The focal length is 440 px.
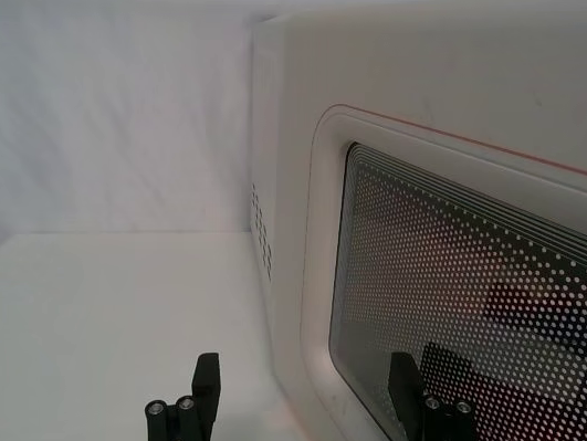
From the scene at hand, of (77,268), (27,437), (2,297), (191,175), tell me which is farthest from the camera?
(191,175)

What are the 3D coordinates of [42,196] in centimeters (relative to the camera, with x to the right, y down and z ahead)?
(-30.4, -2.9, 51.9)

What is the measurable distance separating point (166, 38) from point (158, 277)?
0.26m

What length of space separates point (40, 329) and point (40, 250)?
0.16 metres

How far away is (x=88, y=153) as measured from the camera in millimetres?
507

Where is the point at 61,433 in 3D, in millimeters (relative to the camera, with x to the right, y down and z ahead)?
(-147, 136, 273)

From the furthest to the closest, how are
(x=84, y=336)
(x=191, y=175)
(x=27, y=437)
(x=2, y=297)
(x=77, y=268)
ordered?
(x=191, y=175) → (x=77, y=268) → (x=2, y=297) → (x=84, y=336) → (x=27, y=437)

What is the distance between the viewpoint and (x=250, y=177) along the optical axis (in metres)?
0.55

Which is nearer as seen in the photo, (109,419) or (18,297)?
(109,419)

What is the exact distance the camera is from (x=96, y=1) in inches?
17.51

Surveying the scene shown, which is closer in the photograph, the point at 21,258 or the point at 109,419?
the point at 109,419

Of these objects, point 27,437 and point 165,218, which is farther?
point 165,218

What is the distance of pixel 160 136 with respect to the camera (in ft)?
1.68

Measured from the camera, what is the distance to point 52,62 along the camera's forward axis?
0.46m

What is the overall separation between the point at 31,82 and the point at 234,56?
22.4 centimetres

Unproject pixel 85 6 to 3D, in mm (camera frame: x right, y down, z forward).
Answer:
(-216, -223, 444)

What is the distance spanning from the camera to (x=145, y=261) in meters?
0.48

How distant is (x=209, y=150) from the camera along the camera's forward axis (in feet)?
1.73

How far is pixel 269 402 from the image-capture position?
307 millimetres

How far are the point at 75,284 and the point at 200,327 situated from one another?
0.492 feet

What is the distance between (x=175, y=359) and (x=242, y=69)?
1.052 feet

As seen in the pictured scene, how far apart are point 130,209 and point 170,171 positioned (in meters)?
0.07

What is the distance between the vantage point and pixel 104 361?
1.096ft
